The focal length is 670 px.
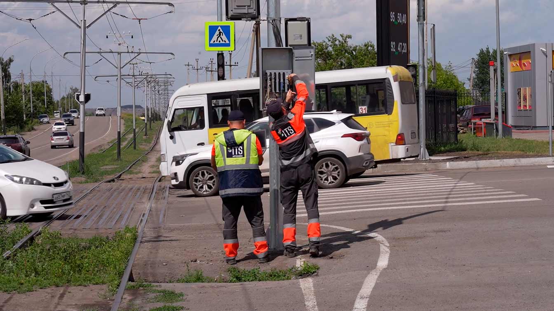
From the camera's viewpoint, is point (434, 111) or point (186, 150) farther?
point (434, 111)

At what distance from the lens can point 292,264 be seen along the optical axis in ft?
25.5

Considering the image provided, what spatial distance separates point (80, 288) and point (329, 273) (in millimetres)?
2625

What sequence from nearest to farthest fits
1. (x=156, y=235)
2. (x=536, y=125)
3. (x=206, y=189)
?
1. (x=156, y=235)
2. (x=206, y=189)
3. (x=536, y=125)

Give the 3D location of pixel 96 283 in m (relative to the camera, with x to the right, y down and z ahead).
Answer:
(-1.93, 1.37, 7.23)

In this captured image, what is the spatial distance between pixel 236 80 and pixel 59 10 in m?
8.87

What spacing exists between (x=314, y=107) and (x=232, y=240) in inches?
86.2

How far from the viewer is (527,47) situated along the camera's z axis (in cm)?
4247

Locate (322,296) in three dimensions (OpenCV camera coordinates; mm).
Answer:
(427, 1322, 6312)

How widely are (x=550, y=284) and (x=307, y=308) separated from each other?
7.43 feet

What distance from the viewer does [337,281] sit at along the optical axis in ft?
22.4

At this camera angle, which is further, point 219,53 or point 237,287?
point 219,53

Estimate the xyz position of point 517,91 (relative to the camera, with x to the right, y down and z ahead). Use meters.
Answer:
(15.54, -4.12, 43.62)

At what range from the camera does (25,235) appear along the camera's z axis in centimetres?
1023

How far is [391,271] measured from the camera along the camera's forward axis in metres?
7.05

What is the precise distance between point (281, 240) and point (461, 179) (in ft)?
29.5

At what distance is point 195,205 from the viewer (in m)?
14.9

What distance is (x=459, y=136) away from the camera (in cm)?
3291

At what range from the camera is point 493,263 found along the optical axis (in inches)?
280

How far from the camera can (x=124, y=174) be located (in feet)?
92.1

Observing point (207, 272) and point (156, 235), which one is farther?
point (156, 235)

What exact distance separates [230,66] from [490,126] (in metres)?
30.6

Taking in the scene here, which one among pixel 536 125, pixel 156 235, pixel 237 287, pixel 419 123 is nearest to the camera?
pixel 237 287
